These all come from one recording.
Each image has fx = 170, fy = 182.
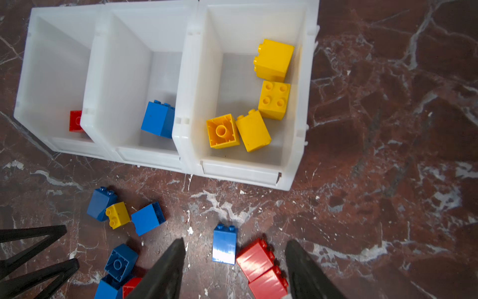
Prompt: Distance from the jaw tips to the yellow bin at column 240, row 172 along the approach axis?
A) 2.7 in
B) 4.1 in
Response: B

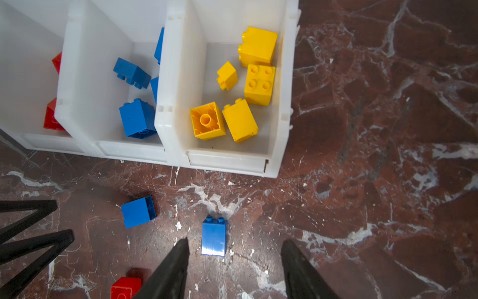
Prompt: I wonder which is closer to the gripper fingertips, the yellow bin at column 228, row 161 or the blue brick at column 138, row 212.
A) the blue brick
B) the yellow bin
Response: B

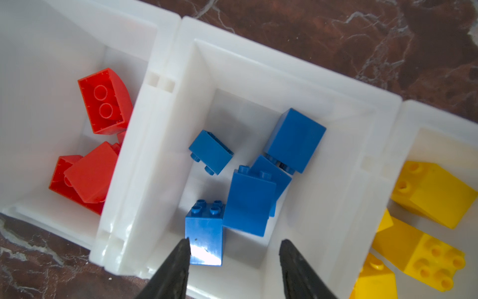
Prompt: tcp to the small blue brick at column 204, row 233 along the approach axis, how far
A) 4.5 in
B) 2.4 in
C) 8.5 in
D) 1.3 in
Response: D

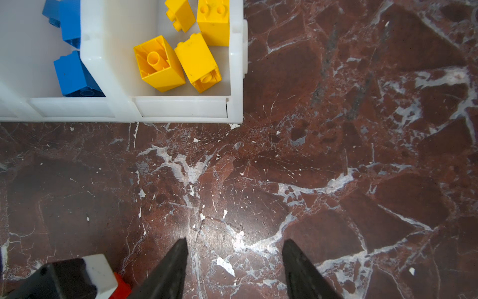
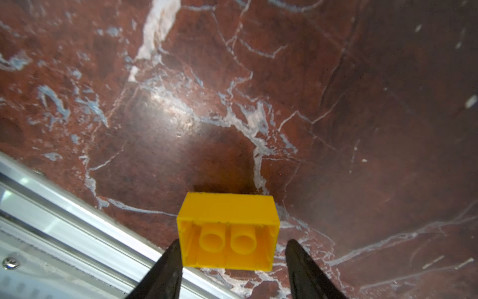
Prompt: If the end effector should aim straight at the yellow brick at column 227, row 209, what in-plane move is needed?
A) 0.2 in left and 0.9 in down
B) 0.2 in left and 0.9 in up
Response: B

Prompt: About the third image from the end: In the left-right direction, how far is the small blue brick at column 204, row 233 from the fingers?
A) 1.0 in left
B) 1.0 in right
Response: A

